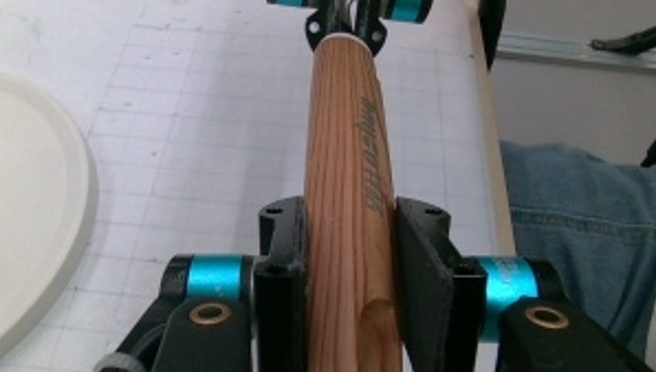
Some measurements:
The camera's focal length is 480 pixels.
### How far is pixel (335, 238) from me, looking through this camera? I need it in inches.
3.4

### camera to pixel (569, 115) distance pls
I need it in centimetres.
116.8

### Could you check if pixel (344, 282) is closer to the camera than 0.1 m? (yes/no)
yes

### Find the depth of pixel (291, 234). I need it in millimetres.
82

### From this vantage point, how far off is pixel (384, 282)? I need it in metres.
0.082

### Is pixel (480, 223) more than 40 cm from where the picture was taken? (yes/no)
no

